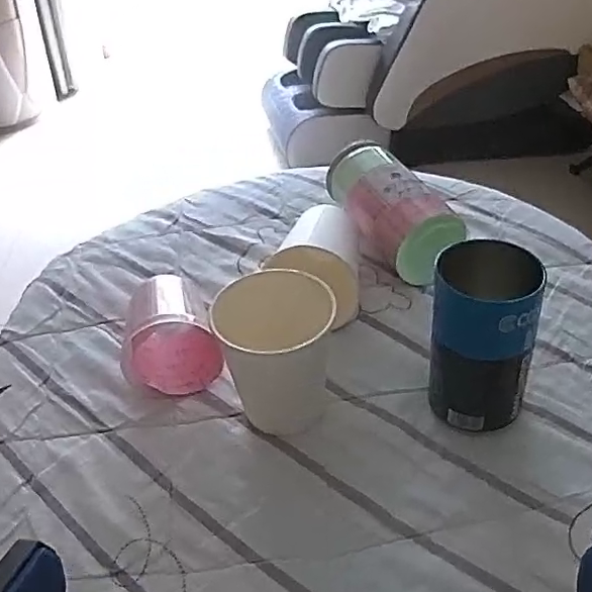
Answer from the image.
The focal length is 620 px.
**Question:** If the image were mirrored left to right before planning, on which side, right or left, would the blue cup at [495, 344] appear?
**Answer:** left

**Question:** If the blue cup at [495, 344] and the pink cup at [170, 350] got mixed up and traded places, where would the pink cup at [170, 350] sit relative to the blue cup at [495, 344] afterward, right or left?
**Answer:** right

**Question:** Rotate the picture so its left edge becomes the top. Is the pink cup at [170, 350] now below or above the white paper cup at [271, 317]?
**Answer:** above

